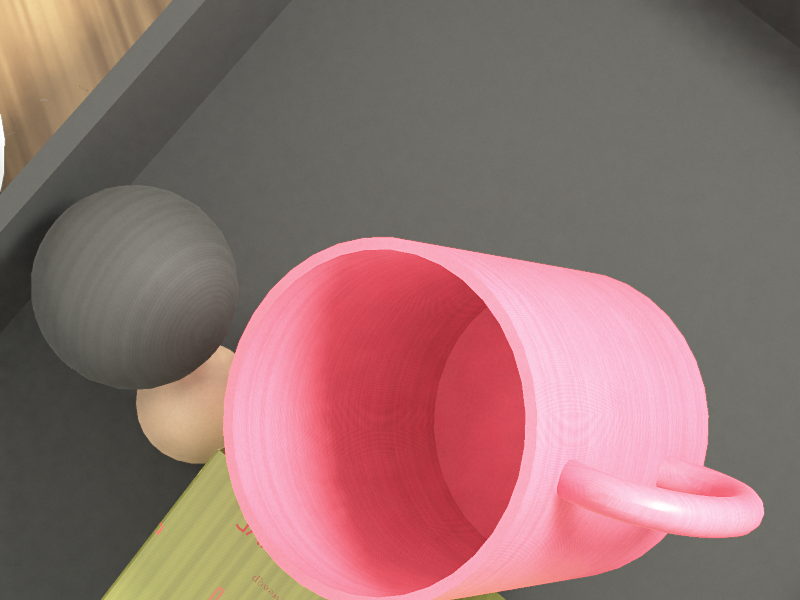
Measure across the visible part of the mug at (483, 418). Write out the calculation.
True size ≈ 9.0 cm
Edge pixels: (454, 249), (512, 588)
Apparent size = √((512 − 454)² + (588 − 249)²) = 344 px
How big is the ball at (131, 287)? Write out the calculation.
True size ≈ 6.1 cm
Edge pixels: (31, 287), (237, 287)
Apparent size = 237 − 31 = 206 px
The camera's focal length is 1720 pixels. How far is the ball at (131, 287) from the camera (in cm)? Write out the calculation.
Depth = focal length × true size ÷ apparent size = 1720 × 6.1 ÷ 206 = 50.9 cm
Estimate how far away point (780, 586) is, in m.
0.568
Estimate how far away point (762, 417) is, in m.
0.578
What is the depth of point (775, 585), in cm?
56.9
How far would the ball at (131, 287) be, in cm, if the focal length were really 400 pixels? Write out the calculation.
Depth = focal length × true size ÷ apparent size = 400 × 6.1 ÷ 206 = 11.8 cm
